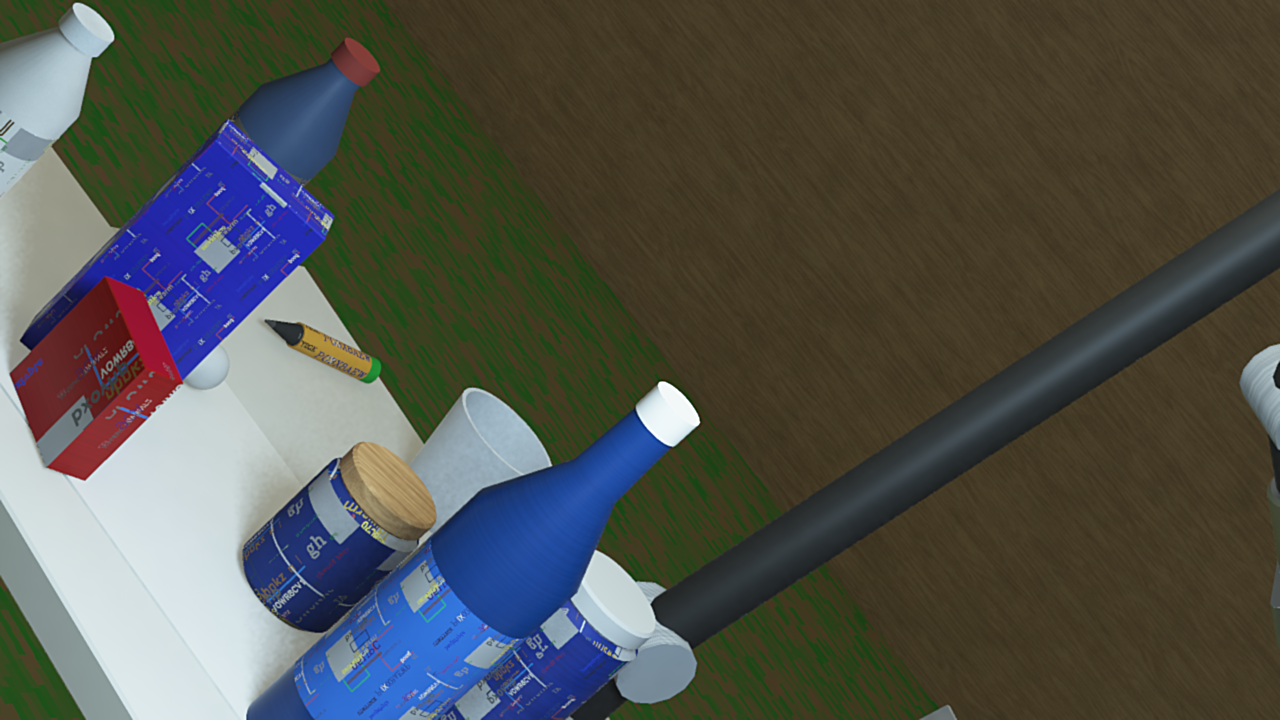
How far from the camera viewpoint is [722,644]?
4.349m

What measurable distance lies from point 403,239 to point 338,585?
2817 millimetres

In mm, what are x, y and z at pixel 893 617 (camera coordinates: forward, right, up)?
(4901, 417, -424)

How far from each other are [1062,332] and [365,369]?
51.7 cm

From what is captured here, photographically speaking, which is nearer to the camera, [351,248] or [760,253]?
[351,248]

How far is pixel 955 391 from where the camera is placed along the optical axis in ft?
15.939

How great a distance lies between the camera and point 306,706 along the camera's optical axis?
1608 mm

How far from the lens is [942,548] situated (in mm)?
4867

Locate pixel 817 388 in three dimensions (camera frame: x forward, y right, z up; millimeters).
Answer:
(4953, 295, -47)

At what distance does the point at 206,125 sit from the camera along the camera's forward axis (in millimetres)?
4250

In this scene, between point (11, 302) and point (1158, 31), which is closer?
point (11, 302)

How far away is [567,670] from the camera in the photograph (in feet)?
5.654

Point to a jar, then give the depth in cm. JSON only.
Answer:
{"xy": [338, 538], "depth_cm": 171.6}

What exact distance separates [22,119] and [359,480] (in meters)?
0.282

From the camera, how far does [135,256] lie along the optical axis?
1.718 metres

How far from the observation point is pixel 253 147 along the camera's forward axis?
5.656 feet

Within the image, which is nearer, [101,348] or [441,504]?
[101,348]

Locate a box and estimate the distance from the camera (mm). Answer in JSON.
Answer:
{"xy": [204, 247], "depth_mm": 1714}

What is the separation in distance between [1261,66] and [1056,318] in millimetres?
513
